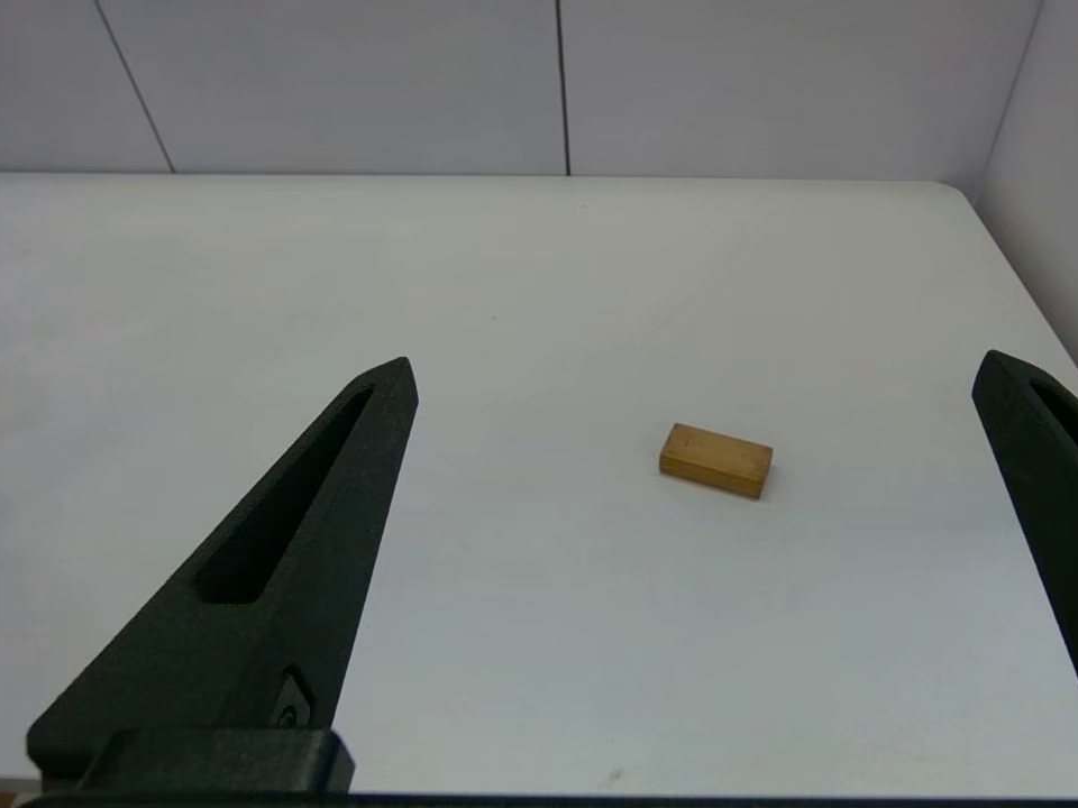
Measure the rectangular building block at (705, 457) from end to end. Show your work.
Actual size ≈ 5.6 cm
Opposite edges: (663, 447), (768, 474)
Size in pixels = √((768 − 663)² + (474 − 447)²) = 108 px
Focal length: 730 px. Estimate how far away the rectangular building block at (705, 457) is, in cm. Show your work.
Depth = focal length × actual size ÷ size in pixels = 730 × 5.6 ÷ 108 = 37.9 cm
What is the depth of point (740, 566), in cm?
34.2
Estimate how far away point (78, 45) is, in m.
0.601
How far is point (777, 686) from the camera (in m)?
0.297
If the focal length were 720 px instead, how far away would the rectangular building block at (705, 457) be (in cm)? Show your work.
Depth = focal length × actual size ÷ size in pixels = 720 × 5.6 ÷ 108 = 37.3 cm
